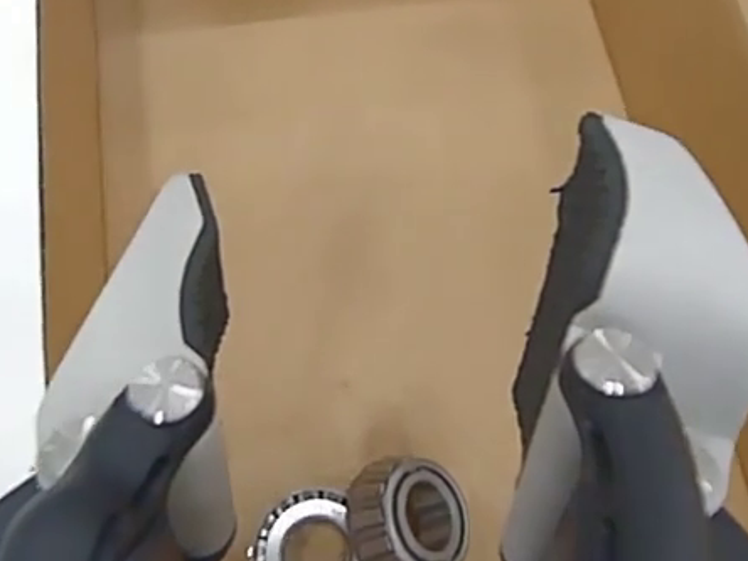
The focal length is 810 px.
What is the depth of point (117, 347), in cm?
9.5
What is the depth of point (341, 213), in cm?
28.4
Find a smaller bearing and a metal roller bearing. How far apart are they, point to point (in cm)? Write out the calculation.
Smaller bearing: at (302, 509), depth ≈ 23.4 cm
Metal roller bearing: at (408, 509), depth ≈ 22.5 cm
Gap in the image plane ≈ 3.1 cm
Depth gap = 23.4 - 22.5 = 0.9 cm
Straight-line distance = sqrt(gap in the image plane^2 + depth gap^2) = sqrt(3.1^2 + 0.9^2) = 3.2 cm
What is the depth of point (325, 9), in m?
0.316
